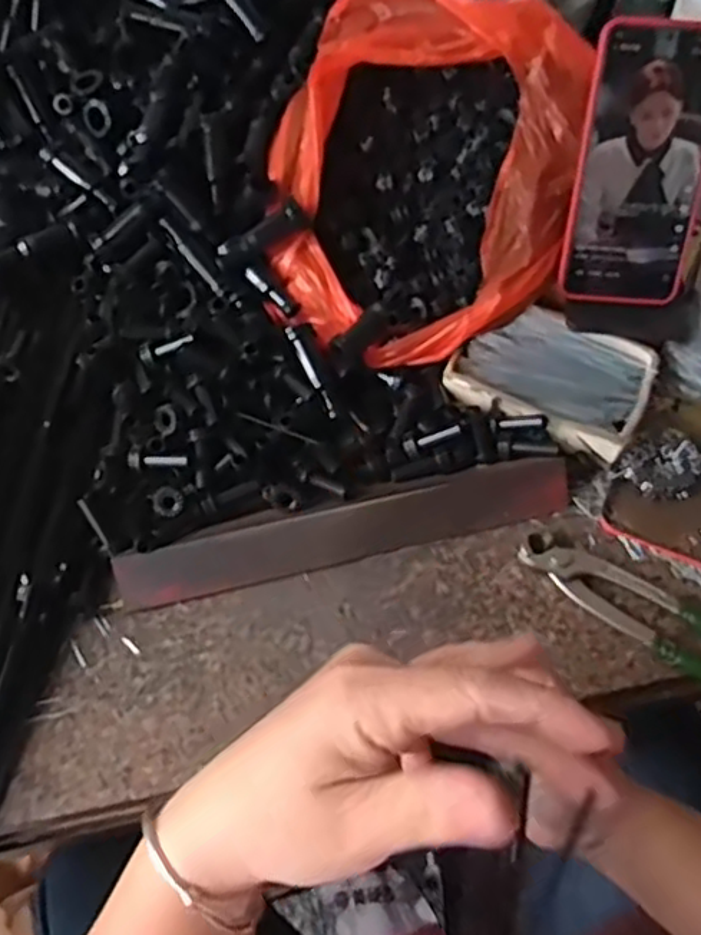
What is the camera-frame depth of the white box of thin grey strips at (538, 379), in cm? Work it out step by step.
Edges: (467, 345), (644, 415)
Real size across the line of sight ~ 12.8 cm
Size in pixels = sqrt((644 - 467)**2 + (415 - 345)**2) = 190 px
Focal length ~ 820 px
Depth = focal length * real size / size in pixels = 820 * 12.8 / 190 = 55.2 cm
